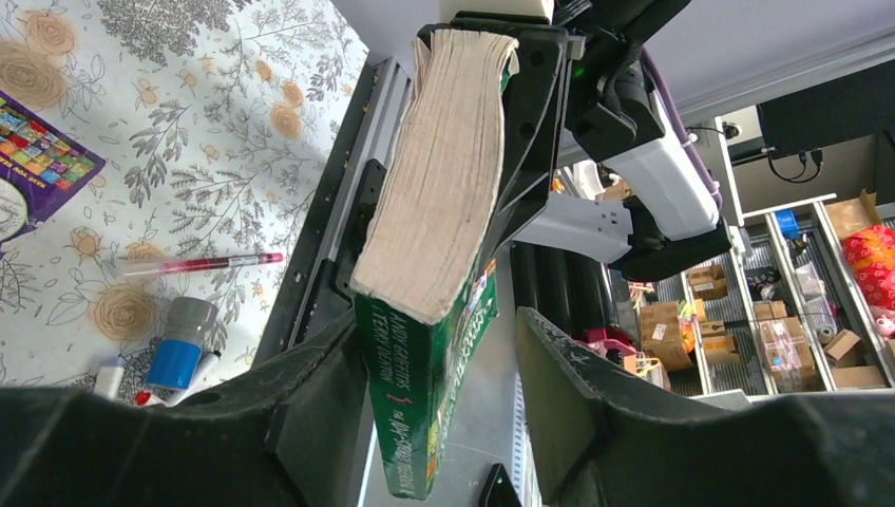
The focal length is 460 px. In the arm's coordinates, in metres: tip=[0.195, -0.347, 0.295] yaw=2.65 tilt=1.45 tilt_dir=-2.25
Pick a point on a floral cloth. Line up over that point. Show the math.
Floral cloth: pixel (196, 87)
Where the gripper would land: (87, 399)
Error right in the picture ≈ -0.004 m
Error up in the picture ≈ 0.275 m
Picture right, in the arm's axes = (cos(yaw), sin(yaw)) = (cos(2.65), sin(2.65)) = (-0.882, 0.472)
Picture up, in the arm's axes = (-sin(yaw), cos(yaw)) = (-0.472, -0.882)
Move = error right * picture right + error up * picture up = -0.004 * (-0.882, 0.472) + 0.275 * (-0.472, -0.882) = (-0.126, -0.244) m
New position = tip + move = (0.195, -0.347) + (-0.126, -0.244) = (0.069, -0.591) m
Distance to move = sqrt((-0.126)^2 + (-0.244)^2) = 0.275 m
Lined up before the move (within 0.02 m)? 0.275 >= 0.02, so no
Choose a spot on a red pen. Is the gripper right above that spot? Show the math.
Red pen: pixel (150, 268)
Where the gripper would land: (87, 399)
Error right in the picture ≈ 0.007 m
Error up in the picture ≈ 0.093 m
Picture right, in the arm's axes = (cos(yaw), sin(yaw)) = (cos(2.65), sin(2.65)) = (-0.882, 0.472)
Picture up, in the arm's axes = (-sin(yaw), cos(yaw)) = (-0.472, -0.882)
Move = error right * picture right + error up * picture up = 0.007 * (-0.882, 0.472) + 0.093 * (-0.472, -0.882) = (-0.050, -0.079) m
New position = tip + move = (0.195, -0.347) + (-0.050, -0.079) = (0.145, -0.426) m
Distance to move = sqrt((-0.050)^2 + (-0.079)^2) = 0.093 m
Lined up (within 0.02 m)? 0.093 >= 0.02, so no
